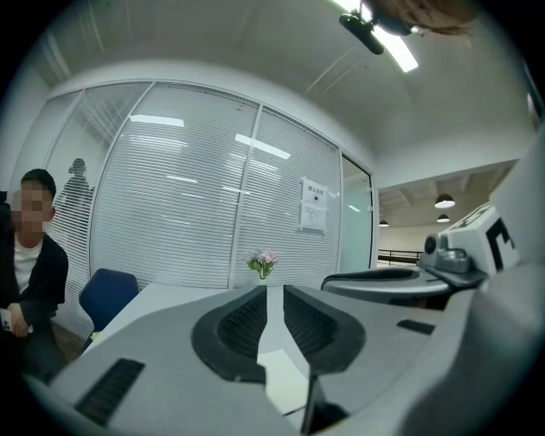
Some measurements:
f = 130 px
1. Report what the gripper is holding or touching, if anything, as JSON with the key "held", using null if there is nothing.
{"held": null}
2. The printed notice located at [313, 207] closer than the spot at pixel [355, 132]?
yes
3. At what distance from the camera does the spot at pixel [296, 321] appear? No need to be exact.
Looks like 83mm.
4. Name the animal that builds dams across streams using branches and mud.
The beaver
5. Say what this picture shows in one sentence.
A wide-angle view from a gripper with dark ridged fingers shows an indoor room with a glass partition, a small bunch of flowers and a seated person on the left.
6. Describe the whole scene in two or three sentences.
The view is a fisheye image of a bright indoor space, with a glass partition covered by blinds and printed sheets stuck on it. A person in a dark jacket sits at the left near a blue chair, and a small bunch of pink and purple flowers stands in the middle. The gripper's dark ridged fingers are in the foreground, with pale equipment to the right and ceiling lights above.
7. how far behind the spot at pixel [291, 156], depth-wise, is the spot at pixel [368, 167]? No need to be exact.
It's 661mm deeper.
